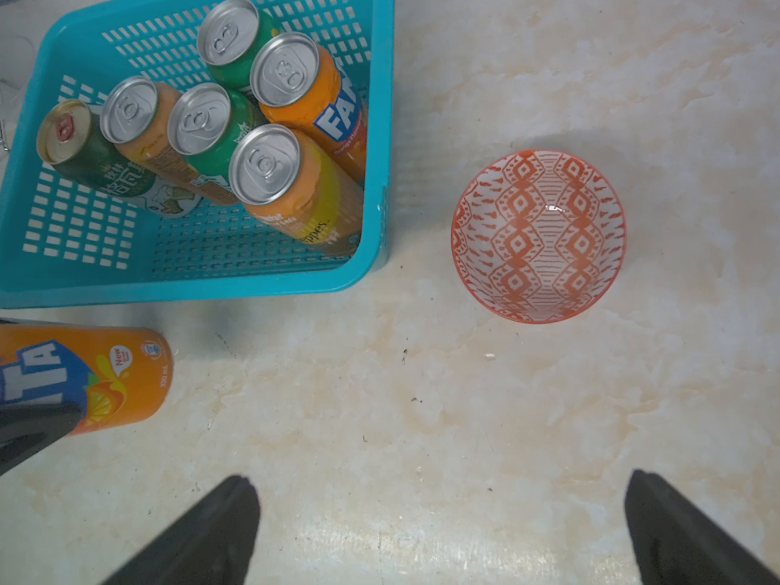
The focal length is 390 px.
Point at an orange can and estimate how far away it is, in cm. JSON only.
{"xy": [302, 86], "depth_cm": 26.1}
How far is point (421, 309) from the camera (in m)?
0.33
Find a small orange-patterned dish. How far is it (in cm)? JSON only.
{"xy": [538, 228], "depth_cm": 30.6}
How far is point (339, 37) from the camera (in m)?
0.36
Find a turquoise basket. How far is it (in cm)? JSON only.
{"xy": [77, 250], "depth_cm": 36.0}
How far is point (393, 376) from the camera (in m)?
0.32
